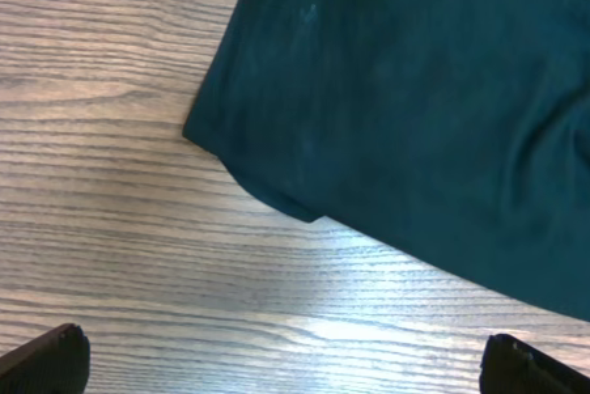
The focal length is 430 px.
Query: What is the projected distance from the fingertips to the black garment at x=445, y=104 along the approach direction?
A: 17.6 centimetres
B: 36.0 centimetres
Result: A
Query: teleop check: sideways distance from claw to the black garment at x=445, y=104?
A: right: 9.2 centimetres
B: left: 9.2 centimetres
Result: A
